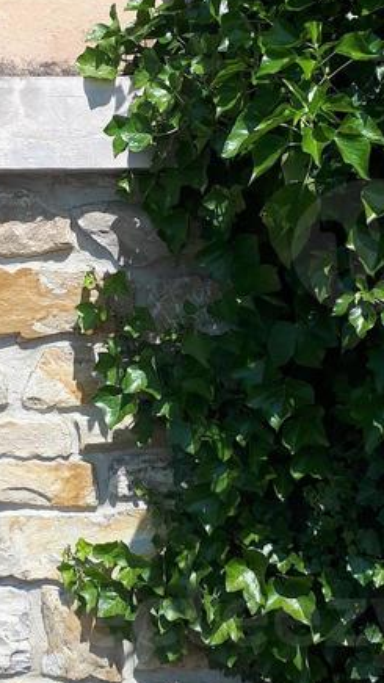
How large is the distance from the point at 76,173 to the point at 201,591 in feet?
3.37

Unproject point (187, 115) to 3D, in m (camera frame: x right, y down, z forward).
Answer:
(-0.01, -0.50, 2.56)

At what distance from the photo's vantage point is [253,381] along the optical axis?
2646 mm

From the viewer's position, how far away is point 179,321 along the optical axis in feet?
9.08

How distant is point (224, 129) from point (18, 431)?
869 mm

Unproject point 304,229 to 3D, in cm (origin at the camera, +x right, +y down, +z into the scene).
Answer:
(24, -24, 248)

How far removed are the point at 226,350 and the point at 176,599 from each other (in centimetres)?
62

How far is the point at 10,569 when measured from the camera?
284cm

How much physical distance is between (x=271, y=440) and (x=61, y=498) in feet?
1.74

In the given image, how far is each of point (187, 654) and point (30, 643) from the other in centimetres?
38

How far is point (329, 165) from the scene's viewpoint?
94.5 inches

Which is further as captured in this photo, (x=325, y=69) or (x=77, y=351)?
(x=77, y=351)

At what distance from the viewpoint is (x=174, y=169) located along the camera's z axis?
8.64 feet

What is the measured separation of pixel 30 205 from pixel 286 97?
0.68 m

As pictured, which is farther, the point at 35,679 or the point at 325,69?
the point at 35,679

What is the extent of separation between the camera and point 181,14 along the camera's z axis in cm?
261

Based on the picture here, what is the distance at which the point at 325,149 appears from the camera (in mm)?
2410

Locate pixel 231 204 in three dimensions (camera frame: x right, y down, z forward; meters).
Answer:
(0.09, -0.30, 2.58)

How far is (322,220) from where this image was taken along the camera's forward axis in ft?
8.14

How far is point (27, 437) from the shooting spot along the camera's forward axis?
2.79 metres
